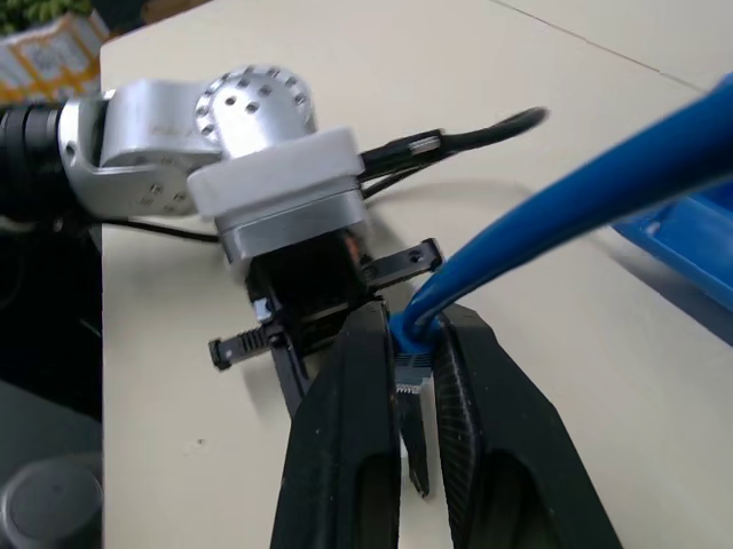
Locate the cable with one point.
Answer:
(573, 195)

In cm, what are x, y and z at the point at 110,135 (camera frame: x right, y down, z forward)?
(-11.6, -6.4, 20.8)

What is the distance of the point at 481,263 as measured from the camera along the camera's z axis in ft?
0.19

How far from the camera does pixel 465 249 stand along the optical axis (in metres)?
0.06

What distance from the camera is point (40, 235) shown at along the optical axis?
0.26m

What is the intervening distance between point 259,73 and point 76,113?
0.290 ft

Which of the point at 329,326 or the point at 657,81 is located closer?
the point at 329,326

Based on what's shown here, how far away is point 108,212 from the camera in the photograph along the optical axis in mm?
236

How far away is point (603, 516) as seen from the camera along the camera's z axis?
0.05 m

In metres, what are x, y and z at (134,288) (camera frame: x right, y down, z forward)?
(-0.140, 0.009, 0.278)

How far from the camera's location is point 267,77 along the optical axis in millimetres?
202

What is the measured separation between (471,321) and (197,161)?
0.17 metres

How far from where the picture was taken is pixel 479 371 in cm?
6.9

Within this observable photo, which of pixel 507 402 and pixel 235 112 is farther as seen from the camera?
pixel 235 112

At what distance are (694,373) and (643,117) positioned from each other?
6.85 inches

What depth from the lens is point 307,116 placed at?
204 millimetres

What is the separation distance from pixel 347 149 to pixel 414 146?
5.4 cm
